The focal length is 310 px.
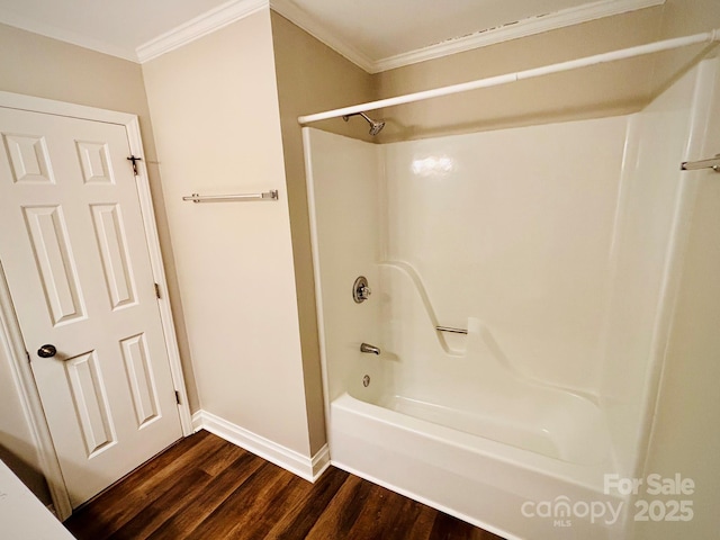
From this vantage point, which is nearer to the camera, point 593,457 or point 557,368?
point 593,457

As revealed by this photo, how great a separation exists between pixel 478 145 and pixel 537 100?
0.35 meters

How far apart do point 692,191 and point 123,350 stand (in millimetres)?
2598

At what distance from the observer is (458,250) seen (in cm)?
200

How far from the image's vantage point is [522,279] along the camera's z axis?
6.07 feet

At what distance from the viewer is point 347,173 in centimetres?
181

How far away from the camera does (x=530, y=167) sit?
1724mm

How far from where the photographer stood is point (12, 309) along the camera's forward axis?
136cm

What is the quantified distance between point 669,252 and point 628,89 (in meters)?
1.00

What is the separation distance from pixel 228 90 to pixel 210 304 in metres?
1.19

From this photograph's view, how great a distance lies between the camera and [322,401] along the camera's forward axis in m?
1.77

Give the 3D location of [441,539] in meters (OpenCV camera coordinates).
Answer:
(0.37, 1.22, 1.39)

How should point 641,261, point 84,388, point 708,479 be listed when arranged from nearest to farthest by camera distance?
1. point 708,479
2. point 641,261
3. point 84,388

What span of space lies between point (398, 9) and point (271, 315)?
5.27ft

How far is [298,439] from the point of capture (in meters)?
1.73

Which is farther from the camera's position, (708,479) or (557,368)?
(557,368)

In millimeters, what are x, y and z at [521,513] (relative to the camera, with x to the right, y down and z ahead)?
(692, 1044, 1313)

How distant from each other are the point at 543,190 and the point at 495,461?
1.40m

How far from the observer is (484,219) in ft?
6.19

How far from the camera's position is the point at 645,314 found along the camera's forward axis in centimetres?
123

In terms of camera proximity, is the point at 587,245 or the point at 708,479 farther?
the point at 587,245

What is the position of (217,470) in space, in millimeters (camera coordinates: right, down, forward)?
(-841, 1186, 1811)

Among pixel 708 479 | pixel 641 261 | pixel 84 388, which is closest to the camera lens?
pixel 708 479
